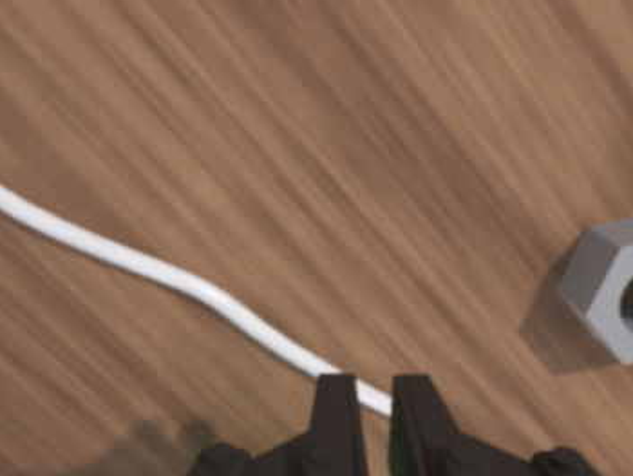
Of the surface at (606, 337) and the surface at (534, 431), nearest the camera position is the surface at (606, 337).
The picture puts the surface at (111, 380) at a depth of 20.0 centimetres.
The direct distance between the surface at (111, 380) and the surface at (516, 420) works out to 13.9 centimetres.
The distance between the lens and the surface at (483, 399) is 20.9 centimetres.
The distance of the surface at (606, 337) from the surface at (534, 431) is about 5.2 centimetres.
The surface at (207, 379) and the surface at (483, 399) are 9.5 centimetres apart.
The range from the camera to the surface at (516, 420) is 21.3 centimetres.
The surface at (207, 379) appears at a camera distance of 20.1 centimetres.
